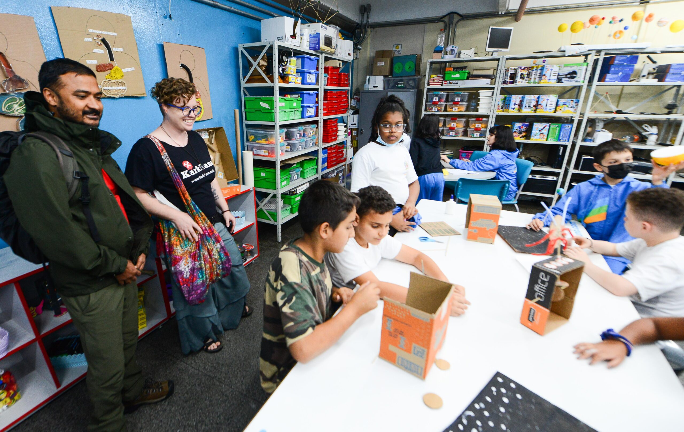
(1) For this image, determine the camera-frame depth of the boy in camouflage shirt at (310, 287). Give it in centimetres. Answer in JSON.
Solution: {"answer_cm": 133}
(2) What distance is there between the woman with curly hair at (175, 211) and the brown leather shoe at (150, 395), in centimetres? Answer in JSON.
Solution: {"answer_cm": 92}
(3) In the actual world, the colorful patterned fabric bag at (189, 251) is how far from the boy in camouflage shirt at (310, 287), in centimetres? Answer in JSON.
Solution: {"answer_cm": 94}
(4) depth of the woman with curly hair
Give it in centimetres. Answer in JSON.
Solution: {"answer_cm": 192}
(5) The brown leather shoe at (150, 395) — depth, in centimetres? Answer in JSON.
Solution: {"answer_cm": 187}
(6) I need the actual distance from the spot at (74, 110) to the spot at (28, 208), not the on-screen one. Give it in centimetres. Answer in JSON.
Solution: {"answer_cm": 41}
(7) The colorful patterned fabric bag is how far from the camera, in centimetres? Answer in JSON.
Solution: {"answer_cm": 198}
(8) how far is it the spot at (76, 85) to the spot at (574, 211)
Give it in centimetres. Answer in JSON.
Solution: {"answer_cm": 274}
